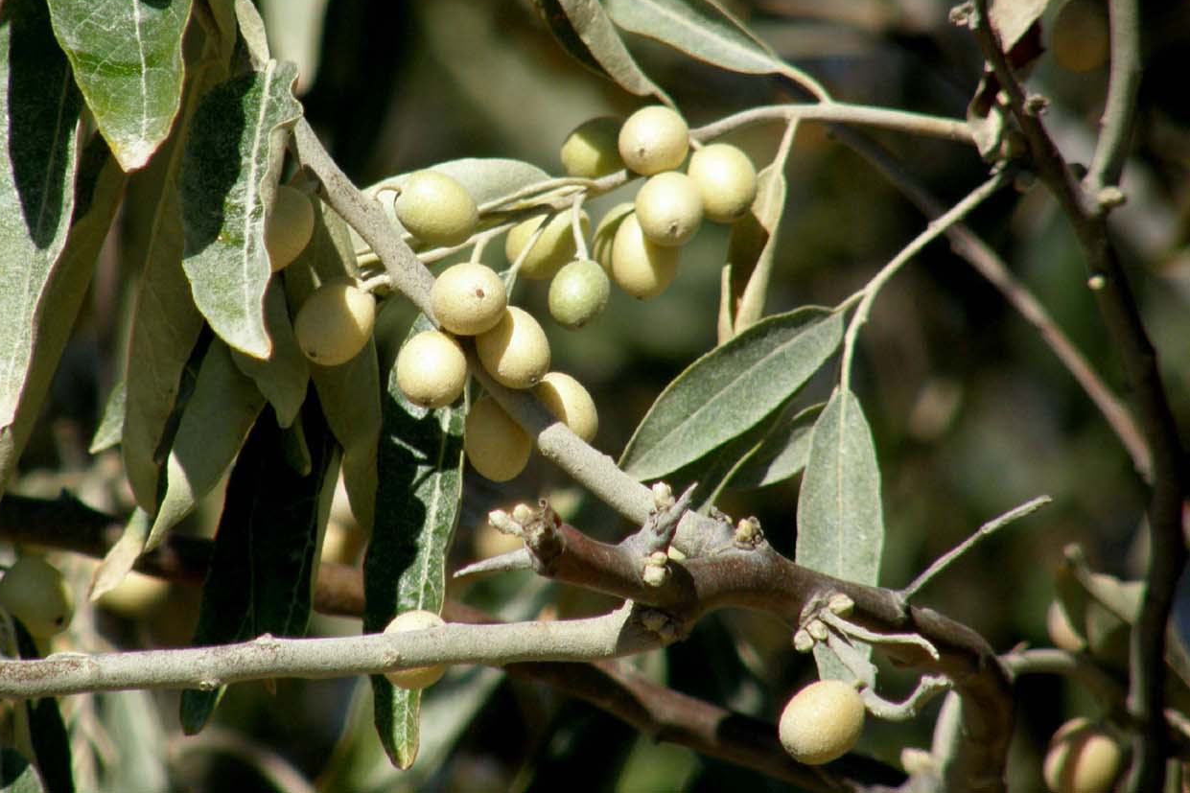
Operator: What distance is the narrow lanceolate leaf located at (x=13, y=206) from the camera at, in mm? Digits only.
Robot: 287
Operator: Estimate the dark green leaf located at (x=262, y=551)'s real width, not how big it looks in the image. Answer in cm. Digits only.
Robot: 1.4
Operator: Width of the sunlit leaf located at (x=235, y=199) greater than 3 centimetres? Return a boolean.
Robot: False
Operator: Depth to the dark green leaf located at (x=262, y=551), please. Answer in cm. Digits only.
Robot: 31.5
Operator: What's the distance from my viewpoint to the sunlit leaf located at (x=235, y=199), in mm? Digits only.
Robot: 278
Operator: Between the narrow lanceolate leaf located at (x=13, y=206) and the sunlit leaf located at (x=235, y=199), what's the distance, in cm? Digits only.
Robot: 3.0
